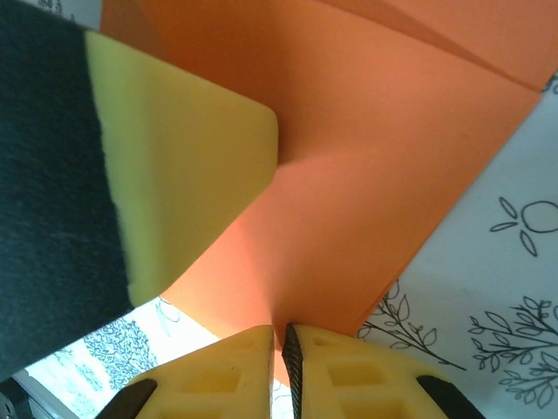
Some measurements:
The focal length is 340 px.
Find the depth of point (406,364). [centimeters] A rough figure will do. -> 7 cm or so.
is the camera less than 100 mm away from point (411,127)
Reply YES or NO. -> YES
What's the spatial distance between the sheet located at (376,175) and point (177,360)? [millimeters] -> They're about 55 mm apart.
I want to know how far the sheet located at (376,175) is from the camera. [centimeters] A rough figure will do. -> I'd say 7 cm.
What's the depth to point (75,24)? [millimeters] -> Approximately 34 mm.
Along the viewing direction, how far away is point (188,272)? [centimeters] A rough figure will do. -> 11 cm, roughly.
